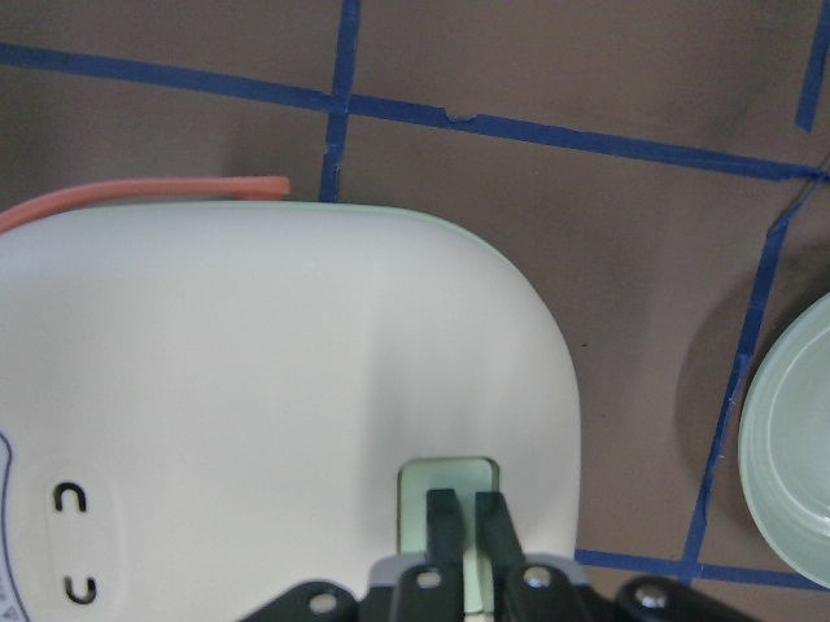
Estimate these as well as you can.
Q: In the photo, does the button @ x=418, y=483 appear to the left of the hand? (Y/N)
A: Y
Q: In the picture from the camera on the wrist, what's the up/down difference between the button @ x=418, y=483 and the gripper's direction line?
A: up: 13 millimeters
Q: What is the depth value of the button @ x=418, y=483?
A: 158 millimeters
